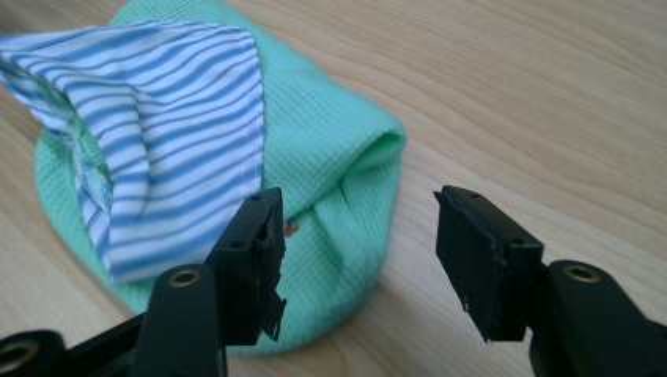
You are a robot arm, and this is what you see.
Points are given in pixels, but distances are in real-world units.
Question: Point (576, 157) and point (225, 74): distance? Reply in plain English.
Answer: About 16.8 cm, straight-line.

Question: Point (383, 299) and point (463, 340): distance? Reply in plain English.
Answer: It comes to 3.1 cm.

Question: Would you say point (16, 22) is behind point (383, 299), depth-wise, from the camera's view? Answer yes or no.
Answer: Yes.

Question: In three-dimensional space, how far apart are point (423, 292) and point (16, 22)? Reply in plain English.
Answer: About 26.9 cm apart.

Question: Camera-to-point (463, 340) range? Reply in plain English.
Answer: Close to 12.2 cm.

